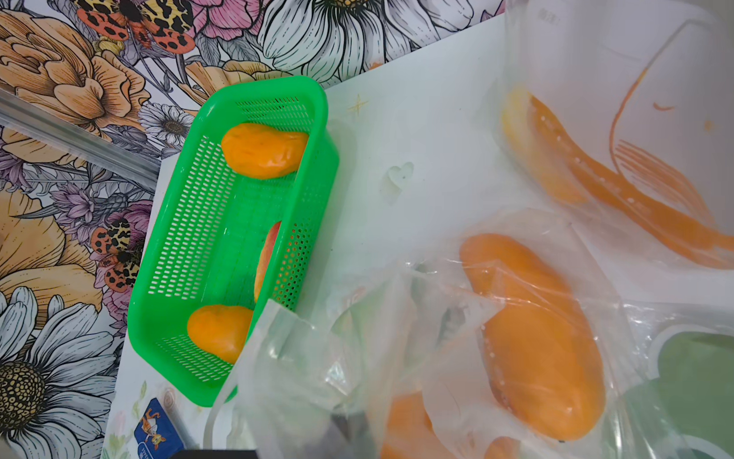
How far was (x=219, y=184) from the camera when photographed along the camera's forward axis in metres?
0.483

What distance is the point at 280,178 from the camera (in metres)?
0.465

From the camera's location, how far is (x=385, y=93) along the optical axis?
426 millimetres

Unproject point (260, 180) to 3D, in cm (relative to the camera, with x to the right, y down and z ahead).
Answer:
(-17.7, -7.3, 48.4)

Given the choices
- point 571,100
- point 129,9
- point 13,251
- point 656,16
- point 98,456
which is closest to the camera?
point 656,16

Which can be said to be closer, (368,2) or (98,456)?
(368,2)

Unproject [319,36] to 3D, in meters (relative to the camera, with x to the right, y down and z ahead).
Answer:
(-0.067, -0.243, 0.418)

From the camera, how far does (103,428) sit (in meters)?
0.530

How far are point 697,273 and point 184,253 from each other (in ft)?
1.893

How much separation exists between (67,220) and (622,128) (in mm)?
798

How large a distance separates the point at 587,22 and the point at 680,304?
212mm

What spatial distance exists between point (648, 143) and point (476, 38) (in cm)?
28.1

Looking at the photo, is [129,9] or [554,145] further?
[129,9]

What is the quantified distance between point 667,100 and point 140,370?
2.324 feet

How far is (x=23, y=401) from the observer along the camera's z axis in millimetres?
444

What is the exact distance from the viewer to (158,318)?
410 millimetres

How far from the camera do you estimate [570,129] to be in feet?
0.660

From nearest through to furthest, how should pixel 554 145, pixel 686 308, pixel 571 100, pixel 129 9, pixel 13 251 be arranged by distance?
pixel 571 100
pixel 554 145
pixel 686 308
pixel 129 9
pixel 13 251

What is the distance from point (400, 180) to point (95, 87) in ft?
1.700

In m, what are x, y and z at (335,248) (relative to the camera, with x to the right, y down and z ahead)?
(-0.043, 0.025, 0.392)

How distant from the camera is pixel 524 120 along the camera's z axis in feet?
0.792

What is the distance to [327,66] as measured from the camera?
0.456m

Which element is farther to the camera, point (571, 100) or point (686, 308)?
point (686, 308)
